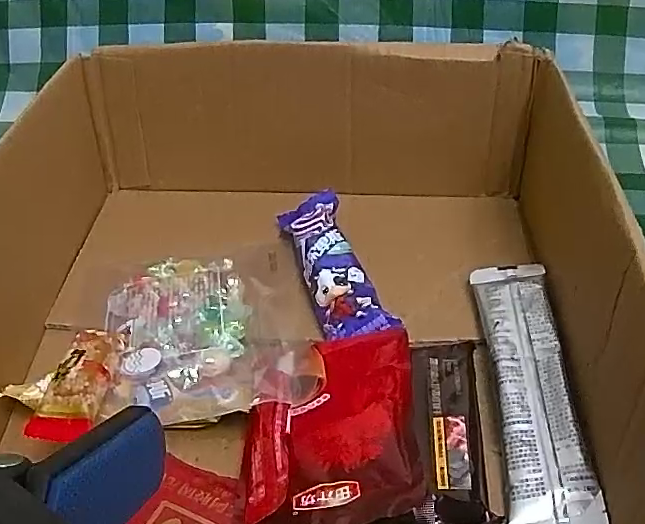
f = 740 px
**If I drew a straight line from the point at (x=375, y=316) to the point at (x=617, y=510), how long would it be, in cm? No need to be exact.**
15 centimetres.

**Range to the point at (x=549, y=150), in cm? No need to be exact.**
40 centimetres.

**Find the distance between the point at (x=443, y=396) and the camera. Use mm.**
327 millimetres.

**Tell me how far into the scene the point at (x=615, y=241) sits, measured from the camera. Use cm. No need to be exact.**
29 centimetres.

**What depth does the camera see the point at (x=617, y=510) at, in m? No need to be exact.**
0.27 metres.

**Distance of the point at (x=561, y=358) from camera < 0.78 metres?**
Yes.

